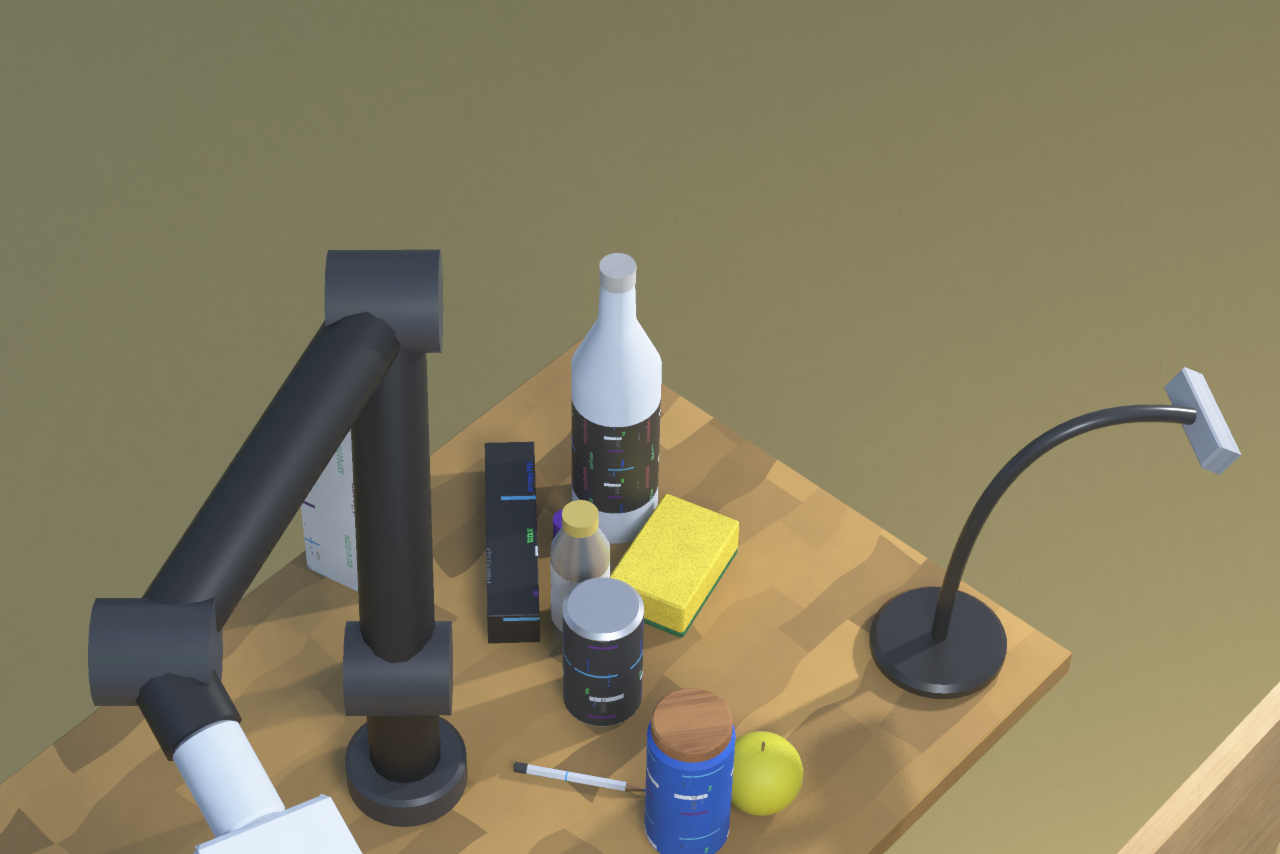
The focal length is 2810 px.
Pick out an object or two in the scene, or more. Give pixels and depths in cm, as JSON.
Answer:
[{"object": "box", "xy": [511, 543], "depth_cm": 242.0}, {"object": "jar", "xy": [689, 773], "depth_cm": 215.1}]

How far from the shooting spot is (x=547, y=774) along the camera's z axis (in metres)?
2.29

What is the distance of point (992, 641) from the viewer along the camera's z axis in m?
2.38

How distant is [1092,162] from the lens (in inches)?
153.28

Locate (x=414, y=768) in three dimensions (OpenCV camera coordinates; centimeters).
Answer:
(-17.9, 27.2, 223.8)

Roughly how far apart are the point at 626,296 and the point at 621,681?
1.028ft

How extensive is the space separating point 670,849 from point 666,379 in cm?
142.3

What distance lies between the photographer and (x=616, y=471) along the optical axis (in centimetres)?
240.2

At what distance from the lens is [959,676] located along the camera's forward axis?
235.3cm

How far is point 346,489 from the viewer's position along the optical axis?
7.654 ft

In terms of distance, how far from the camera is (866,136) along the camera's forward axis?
154.46 inches

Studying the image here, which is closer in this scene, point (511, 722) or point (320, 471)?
point (320, 471)

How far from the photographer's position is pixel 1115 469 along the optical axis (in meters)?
3.50

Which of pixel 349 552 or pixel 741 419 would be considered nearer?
pixel 349 552

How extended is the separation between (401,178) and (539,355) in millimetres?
389

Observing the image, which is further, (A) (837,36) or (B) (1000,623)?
(A) (837,36)

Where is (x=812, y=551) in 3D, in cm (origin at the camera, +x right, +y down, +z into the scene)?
(15.1, 10.9, 246.8)

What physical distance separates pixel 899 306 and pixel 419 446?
1704mm
